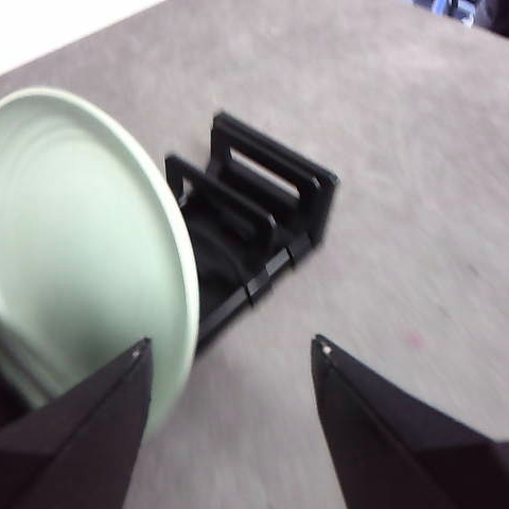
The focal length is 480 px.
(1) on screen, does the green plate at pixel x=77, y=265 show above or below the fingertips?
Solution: In the picture, the green plate at pixel x=77, y=265 is above the fingertips.
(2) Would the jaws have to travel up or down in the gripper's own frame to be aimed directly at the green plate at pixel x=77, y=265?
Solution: Move the gripper down.
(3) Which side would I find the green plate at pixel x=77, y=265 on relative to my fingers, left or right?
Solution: For the green plate at pixel x=77, y=265, it's left.
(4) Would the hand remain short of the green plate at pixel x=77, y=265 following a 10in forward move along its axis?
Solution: no
